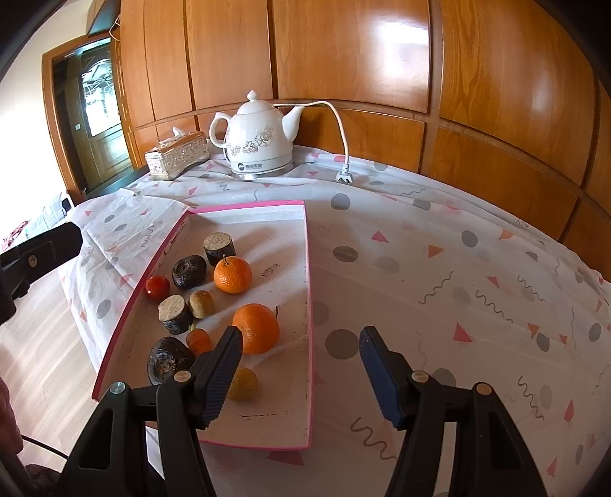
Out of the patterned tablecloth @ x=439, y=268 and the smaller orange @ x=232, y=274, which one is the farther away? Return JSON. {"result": "patterned tablecloth"}
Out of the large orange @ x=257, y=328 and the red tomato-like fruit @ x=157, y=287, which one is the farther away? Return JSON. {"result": "red tomato-like fruit"}
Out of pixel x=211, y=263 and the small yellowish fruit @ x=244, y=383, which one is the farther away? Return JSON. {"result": "pixel x=211, y=263"}
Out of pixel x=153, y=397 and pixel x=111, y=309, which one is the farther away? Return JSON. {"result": "pixel x=111, y=309"}
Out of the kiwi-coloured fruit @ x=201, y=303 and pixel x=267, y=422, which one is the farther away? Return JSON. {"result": "kiwi-coloured fruit @ x=201, y=303"}
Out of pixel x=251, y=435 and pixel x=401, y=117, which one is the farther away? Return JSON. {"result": "pixel x=401, y=117"}
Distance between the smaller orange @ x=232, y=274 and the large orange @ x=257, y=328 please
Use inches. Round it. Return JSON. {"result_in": 3}
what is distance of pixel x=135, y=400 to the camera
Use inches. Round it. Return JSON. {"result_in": 2}
